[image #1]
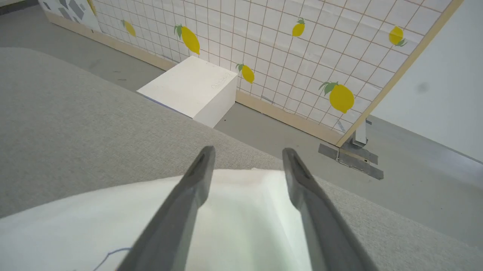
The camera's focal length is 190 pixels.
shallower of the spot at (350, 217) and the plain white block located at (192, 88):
The spot at (350, 217).
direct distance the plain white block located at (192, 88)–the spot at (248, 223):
55 cm.
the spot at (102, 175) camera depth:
18 cm.
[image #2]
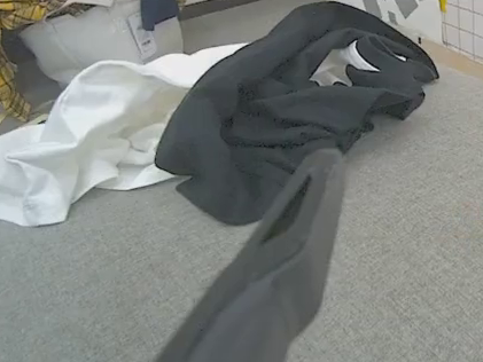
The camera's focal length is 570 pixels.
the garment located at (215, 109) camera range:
39 cm.
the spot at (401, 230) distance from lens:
33 cm.
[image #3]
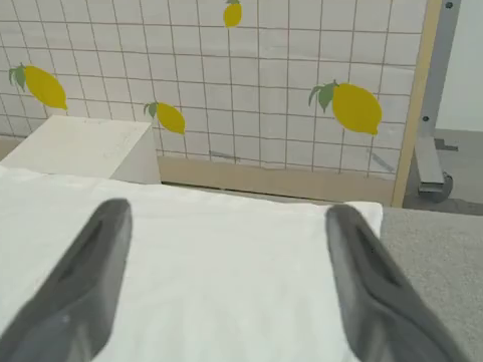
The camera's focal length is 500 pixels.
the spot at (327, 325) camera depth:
27 cm.
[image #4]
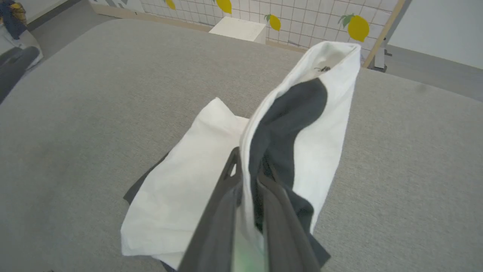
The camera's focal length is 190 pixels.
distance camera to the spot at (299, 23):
78 cm.
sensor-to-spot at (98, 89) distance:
34 cm.
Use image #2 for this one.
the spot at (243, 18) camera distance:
195 cm.
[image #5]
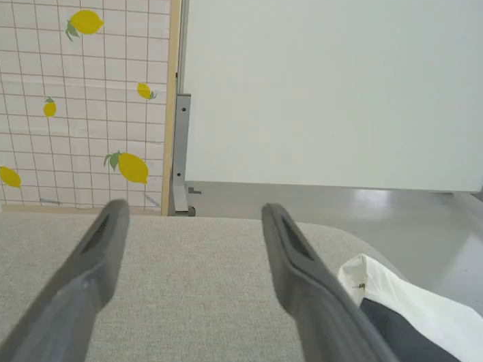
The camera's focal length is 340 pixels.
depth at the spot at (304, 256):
9 cm.
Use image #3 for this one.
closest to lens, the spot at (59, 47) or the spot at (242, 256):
The spot at (242, 256).
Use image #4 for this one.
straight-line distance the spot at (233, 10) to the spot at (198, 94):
77 cm.
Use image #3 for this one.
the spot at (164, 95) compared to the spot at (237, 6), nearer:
The spot at (237, 6).
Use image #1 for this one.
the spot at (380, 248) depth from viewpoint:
18 cm.
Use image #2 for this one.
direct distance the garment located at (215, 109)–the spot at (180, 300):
12 cm.
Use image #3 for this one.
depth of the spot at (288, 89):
84 cm.
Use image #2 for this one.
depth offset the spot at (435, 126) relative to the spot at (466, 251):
13 cm.
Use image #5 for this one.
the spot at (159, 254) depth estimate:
35 cm.
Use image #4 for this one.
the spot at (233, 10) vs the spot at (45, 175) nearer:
The spot at (45, 175).
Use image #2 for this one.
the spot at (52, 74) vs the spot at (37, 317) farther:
The spot at (52, 74).
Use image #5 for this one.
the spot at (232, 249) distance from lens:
39 cm.
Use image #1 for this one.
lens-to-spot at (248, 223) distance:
17 cm.
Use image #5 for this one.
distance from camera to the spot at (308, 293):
8 cm.
